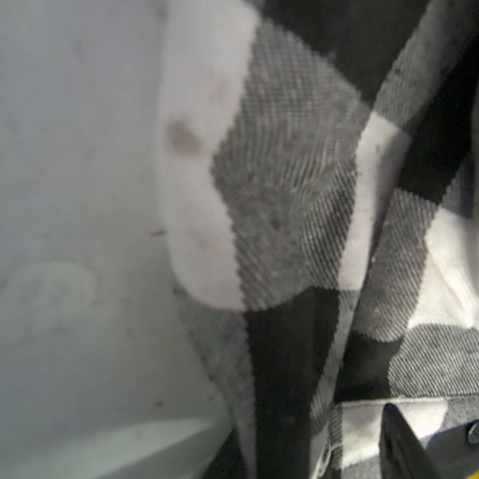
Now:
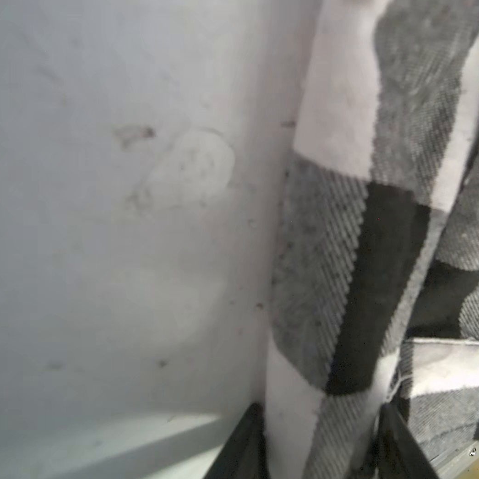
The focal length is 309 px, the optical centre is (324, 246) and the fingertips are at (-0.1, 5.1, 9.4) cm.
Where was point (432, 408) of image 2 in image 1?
[366, 473]
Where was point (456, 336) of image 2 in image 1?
[386, 396]
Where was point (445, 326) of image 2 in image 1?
[374, 386]
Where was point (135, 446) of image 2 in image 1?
out of view
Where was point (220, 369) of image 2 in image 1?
[121, 473]
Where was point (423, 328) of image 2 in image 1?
[352, 390]
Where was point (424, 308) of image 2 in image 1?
[350, 374]
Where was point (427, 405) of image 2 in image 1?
[361, 472]
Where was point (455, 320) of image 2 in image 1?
[384, 378]
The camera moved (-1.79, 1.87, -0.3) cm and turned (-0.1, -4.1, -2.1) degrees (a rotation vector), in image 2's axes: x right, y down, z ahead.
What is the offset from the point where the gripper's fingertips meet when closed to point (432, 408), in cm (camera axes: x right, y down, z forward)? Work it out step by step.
In image 1: (366, 473)
Lens distortion: small
With the camera's turn undone = (366, 473) rotated by (0.1, 4.1, 2.1) degrees = (380, 477)
Shift in y = 477 − 408 = 69 px
Pixels from centre = 477 − 246 = 231 px
Depth = (focal length × move down − pixels from centre × move ahead) / shift = (309 × 1.87 − 231 × (-0.3)) / 69 = (577.83 − (-69.3)) / 69 = 647.13 / 69 = 9.4 cm
Right of the camera ≈ 3.3 cm
Down from the camera ≈ 4.6 cm
From the fingertips = (right, down, depth) − fingertips = (3.3, 4.6, 9.4) − (-0.1, 5.1, 9.4) = (3.4, -0.5, 0.0) cm
Between the fingers? maybe
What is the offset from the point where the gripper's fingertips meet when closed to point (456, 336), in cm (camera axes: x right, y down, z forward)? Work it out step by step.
In image 1: (386, 396)
Lens distortion: small
With the camera's turn undone = (386, 396) rotated by (0.1, 4.1, 2.1) degrees = (404, 400)
Shift in y = 400 − 336 = 64 px
Pixels from centre = 400 − 246 = 154 px
Depth = (focal length × move down − pixels from centre × move ahead) / shift = (309 × 1.87 − 154 × (-0.3)) / 64 = (577.83 − (-46.2)) / 64 = 624.03 / 64 = 9.8 cm
Right of the camera = (x − centre x) × depth / focal length = (456 − 324) × 9.8 / 309 = 4.2 cm
Down from the camera = (y − centre y) × depth / focal length = (336 − 246) × 9.8 / 309 = 2.9 cm
From the fingertips = (right, down, depth) − fingertips = (4.2, 2.9, 9.8) − (-0.1, 5.1, 9.4) = (4.3, -2.2, 0.4) cm
Between the fingers? no
